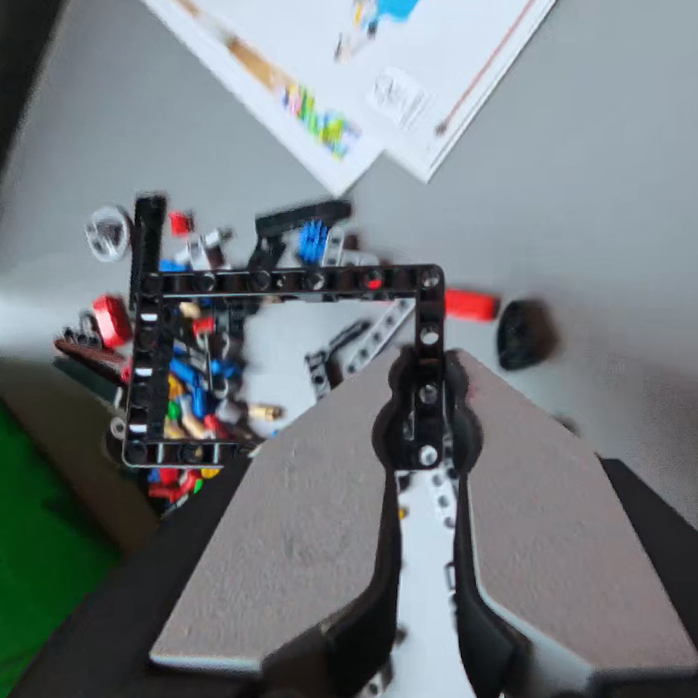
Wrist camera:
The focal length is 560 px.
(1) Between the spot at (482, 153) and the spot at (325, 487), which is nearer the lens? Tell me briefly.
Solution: Going with the spot at (325, 487).
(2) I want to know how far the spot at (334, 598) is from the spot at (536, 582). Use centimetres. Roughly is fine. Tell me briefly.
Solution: Approximately 3 cm.
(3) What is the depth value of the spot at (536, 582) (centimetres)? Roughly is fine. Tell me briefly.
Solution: 7 cm from the camera.
